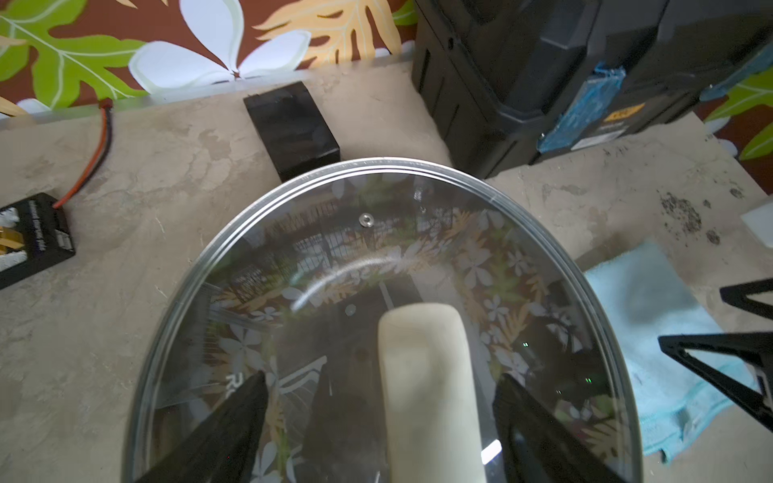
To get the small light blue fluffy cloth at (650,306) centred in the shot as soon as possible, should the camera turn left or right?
right

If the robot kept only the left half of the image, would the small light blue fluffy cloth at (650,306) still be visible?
no

